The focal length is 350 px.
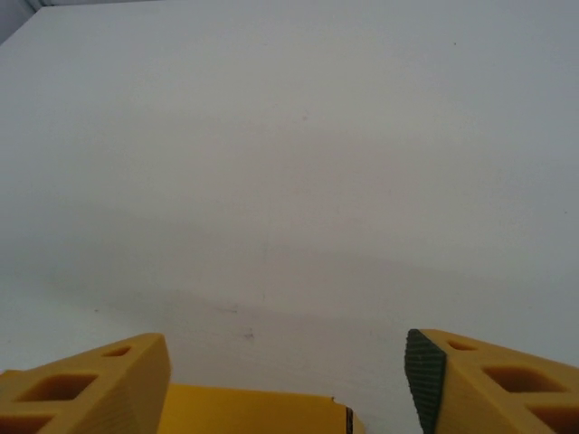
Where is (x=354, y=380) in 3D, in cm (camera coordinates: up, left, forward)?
(-9.8, -3.7, 21.0)

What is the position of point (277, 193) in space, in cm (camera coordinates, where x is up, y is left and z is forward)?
(2.0, 1.2, 29.7)

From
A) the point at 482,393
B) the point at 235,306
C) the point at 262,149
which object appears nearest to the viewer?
the point at 482,393

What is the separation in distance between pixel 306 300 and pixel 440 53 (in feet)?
0.95

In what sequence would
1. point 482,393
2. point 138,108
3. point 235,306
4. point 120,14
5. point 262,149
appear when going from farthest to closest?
point 120,14, point 138,108, point 262,149, point 235,306, point 482,393

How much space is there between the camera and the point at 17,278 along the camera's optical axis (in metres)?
0.30

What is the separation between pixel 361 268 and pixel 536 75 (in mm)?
250

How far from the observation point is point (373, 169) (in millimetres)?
293

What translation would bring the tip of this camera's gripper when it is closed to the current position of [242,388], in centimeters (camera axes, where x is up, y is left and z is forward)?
(-7.1, 3.2, 12.5)

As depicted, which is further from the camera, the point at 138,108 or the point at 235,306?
the point at 138,108

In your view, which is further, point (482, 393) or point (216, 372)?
point (216, 372)

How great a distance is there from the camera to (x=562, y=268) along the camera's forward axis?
0.22 meters

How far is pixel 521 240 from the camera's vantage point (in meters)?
0.24

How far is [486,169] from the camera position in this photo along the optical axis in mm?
273

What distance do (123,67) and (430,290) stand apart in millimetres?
450

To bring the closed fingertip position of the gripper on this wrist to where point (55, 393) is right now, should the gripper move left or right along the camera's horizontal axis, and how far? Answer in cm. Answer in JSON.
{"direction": "left", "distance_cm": 4.9}

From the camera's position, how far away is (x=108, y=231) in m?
0.31

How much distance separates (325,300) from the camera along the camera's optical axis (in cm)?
23.9

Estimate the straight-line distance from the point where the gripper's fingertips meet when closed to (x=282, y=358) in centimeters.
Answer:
14.1

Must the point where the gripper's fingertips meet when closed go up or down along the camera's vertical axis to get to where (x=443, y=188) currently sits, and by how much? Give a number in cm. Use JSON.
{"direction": "up", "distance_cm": 5.7}

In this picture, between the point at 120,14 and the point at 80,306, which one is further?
the point at 120,14

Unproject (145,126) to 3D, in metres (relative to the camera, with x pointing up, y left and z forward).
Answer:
(0.097, 0.157, 0.378)

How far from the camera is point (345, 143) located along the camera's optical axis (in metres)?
0.31

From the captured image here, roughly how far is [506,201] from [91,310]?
32.0cm

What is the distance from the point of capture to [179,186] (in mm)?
321

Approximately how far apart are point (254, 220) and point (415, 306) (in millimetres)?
136

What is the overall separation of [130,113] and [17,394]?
386mm
